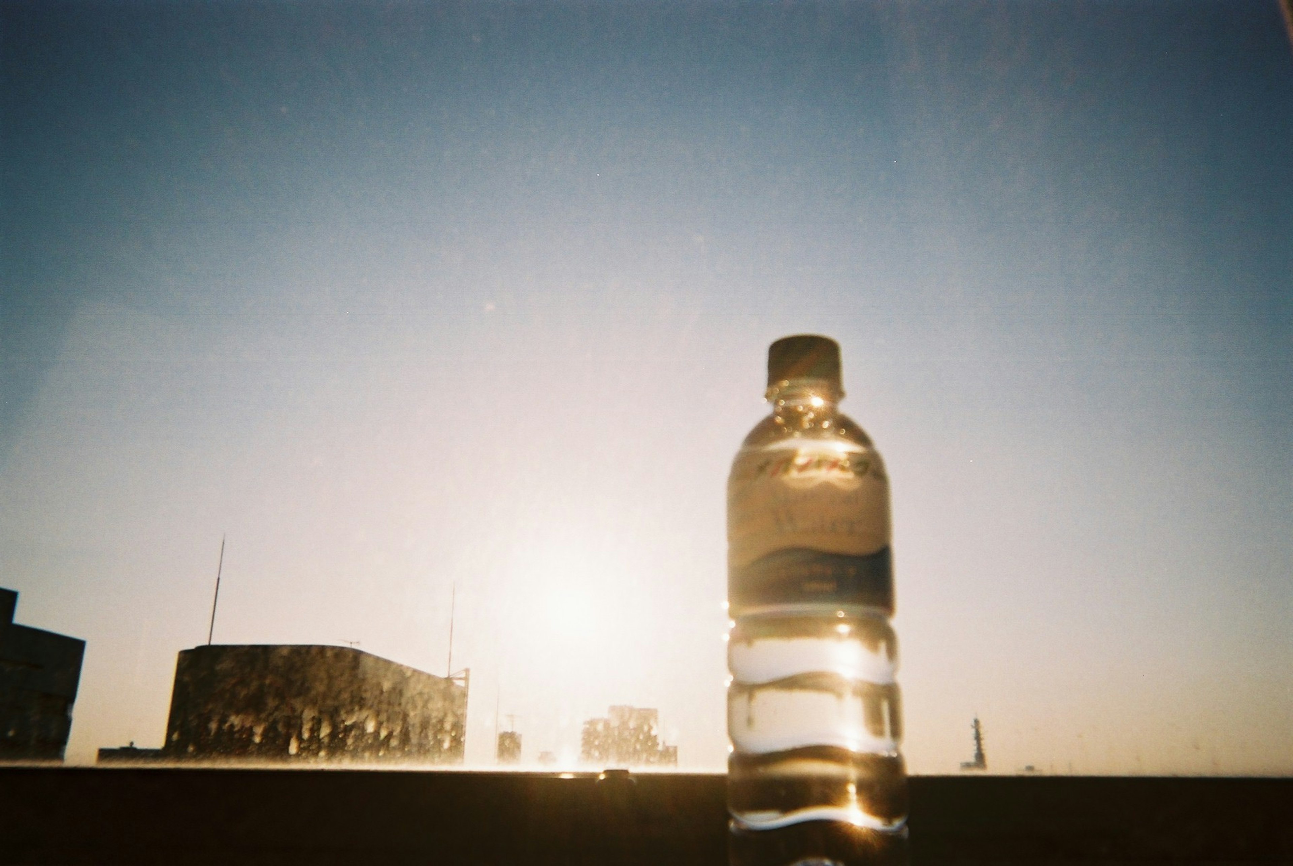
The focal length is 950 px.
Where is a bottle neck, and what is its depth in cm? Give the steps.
Location: (804, 394)
Edges: (764, 393), (843, 394)
Apparent size = sqrt((843 - 764)^2 + (394 - 393)^2) = 79 px
True size ≈ 3.5 cm
Depth = focal length * true size / apparent size = 950 * 3.5 / 79 = 42.1 cm
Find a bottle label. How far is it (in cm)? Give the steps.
Location: (814, 579)
Edges: (728, 582), (892, 578)
Apparent size = sqrt((892 - 728)^2 + (582 - 578)^2) = 164 px
True size ≈ 5.9 cm
Depth = focal length * true size / apparent size = 950 * 5.9 / 164 = 34.2 cm
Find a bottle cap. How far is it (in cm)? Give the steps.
Location: (804, 361)
Edges: (768, 357), (838, 363)
Apparent size = sqrt((838 - 768)^2 + (363 - 357)^2) = 70 px
True size ≈ 2.8 cm
Depth = focal length * true size / apparent size = 950 * 2.8 / 70 = 38.0 cm
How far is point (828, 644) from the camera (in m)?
0.476
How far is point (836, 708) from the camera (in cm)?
46.5
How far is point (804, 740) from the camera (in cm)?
44.7
